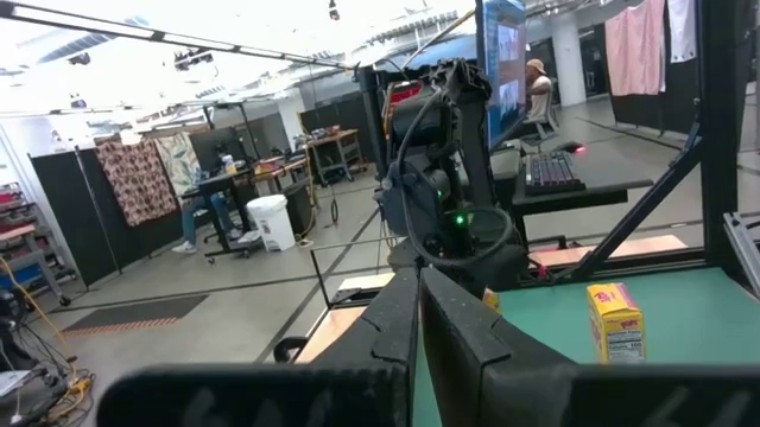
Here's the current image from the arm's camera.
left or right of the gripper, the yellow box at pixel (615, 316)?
right

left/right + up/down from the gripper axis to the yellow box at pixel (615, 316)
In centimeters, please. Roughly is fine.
25 to the right / 19 down

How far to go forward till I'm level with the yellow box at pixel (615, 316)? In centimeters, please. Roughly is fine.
27

